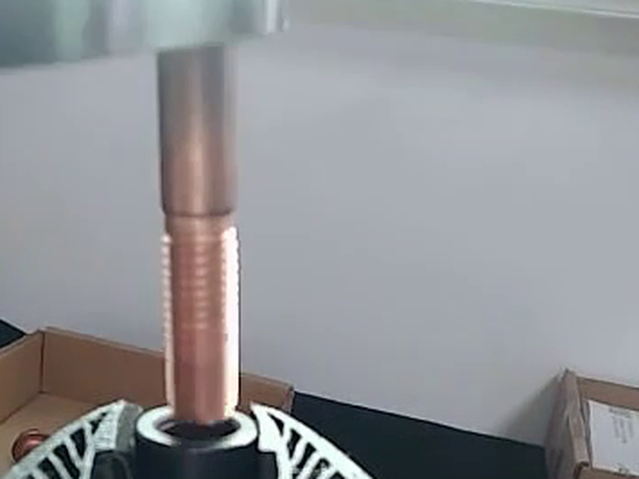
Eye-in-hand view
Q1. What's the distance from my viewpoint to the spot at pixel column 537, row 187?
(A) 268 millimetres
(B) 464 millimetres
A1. (B) 464 millimetres

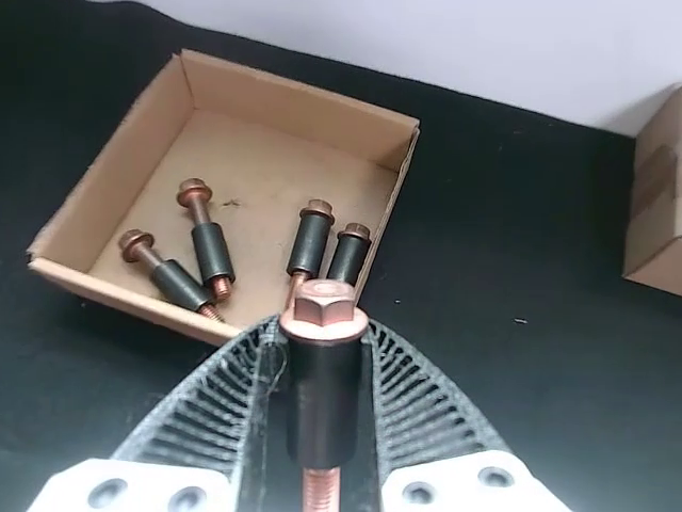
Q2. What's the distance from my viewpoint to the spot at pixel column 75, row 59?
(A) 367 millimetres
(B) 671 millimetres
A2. (A) 367 millimetres

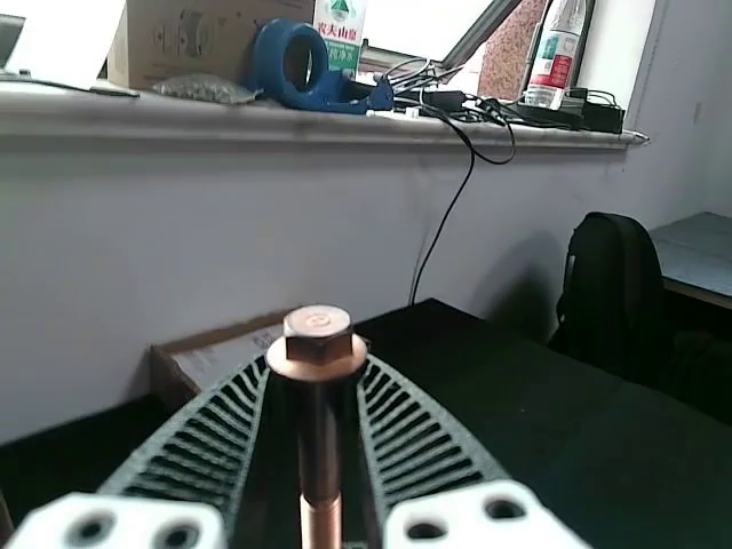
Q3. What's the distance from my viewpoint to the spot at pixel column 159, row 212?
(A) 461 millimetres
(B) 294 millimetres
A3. (A) 461 millimetres

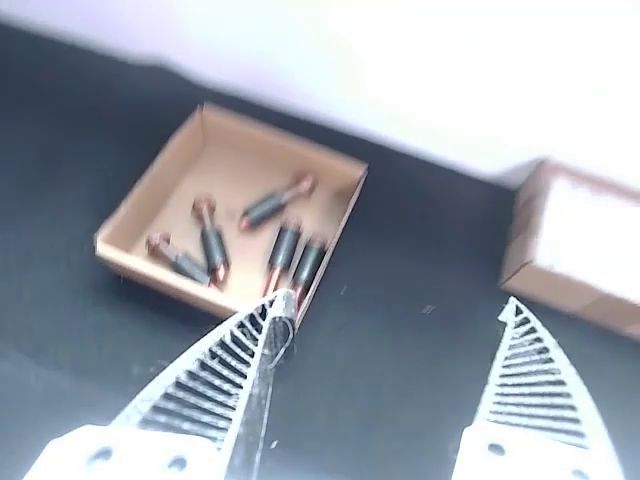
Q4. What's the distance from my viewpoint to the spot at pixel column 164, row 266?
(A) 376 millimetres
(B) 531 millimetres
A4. (A) 376 millimetres

